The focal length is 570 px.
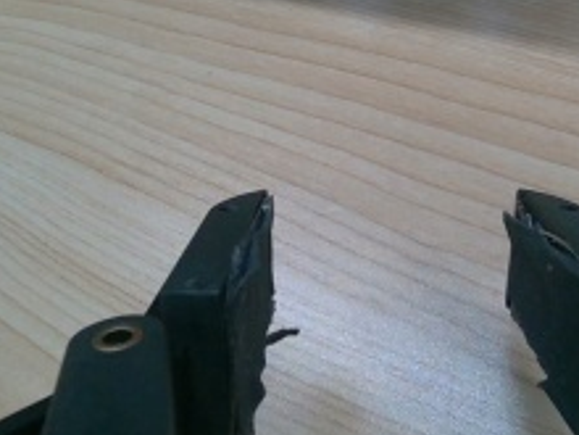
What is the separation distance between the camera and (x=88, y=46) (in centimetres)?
22.8

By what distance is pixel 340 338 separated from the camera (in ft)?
0.418

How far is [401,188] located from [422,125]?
22mm

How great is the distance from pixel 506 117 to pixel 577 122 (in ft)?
0.059

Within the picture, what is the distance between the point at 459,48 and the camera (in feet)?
0.557

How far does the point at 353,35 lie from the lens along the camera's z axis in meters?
0.187

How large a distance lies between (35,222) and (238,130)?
0.216ft

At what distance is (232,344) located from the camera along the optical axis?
72mm

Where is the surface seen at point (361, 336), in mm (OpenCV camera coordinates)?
(16, 26, 126)

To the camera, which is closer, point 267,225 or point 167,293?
point 167,293

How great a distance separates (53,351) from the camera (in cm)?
14.8

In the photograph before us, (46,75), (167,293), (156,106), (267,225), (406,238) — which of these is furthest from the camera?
(46,75)

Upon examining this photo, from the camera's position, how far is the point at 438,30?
0.581 feet

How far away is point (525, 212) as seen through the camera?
0.091 metres

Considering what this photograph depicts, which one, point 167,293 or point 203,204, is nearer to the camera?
point 167,293

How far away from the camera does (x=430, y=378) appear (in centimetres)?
11.6

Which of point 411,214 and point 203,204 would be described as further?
point 203,204

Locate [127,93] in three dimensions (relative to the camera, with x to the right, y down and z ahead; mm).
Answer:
(-55, -43, 203)

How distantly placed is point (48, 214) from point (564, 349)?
0.150 m

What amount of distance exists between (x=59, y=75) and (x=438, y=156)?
0.149 m

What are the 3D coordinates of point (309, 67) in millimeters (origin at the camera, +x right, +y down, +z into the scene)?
(7, -49, 184)

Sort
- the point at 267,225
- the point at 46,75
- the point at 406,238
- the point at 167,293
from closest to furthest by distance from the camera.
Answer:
the point at 167,293
the point at 267,225
the point at 406,238
the point at 46,75

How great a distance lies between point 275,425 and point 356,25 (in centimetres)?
13.1
